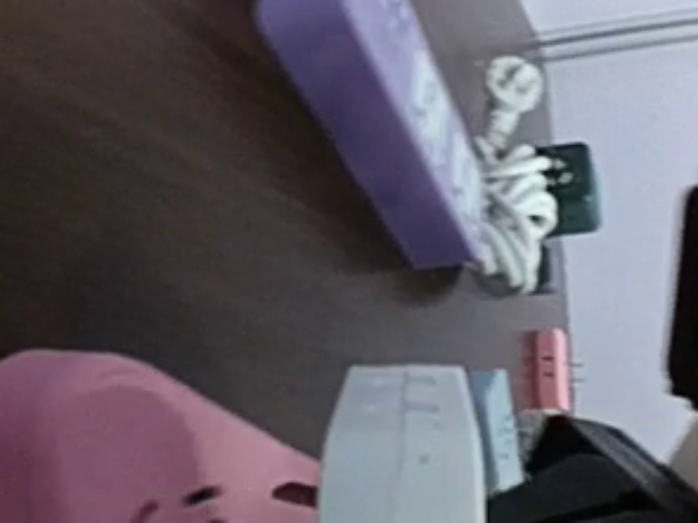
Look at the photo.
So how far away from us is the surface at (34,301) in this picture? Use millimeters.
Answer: about 147 mm
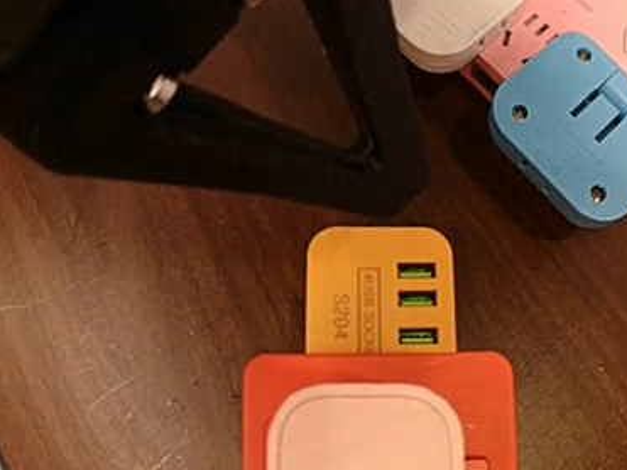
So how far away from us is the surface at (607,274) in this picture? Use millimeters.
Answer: about 214 mm
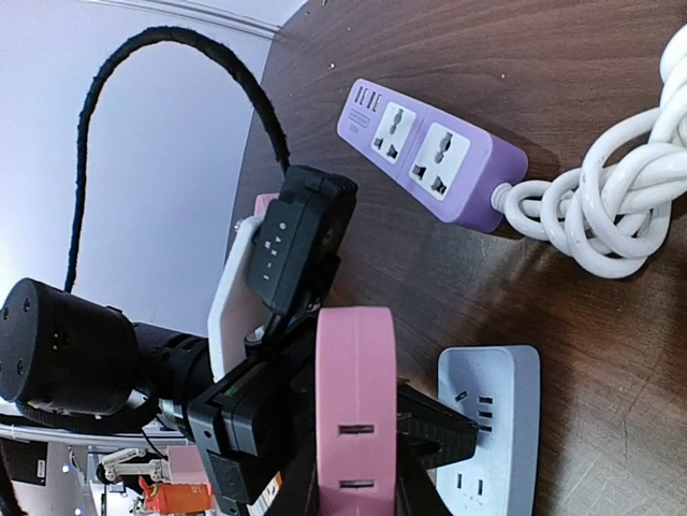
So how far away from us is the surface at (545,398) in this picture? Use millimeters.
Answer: about 141 mm
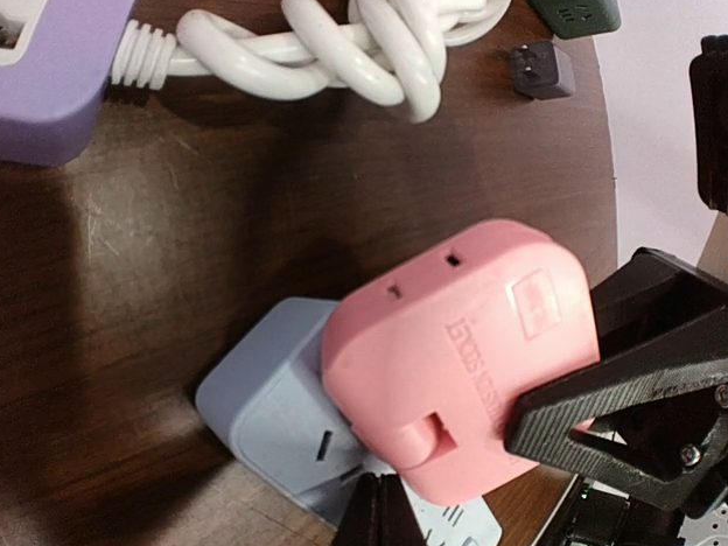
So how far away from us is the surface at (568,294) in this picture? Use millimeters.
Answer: about 70 mm
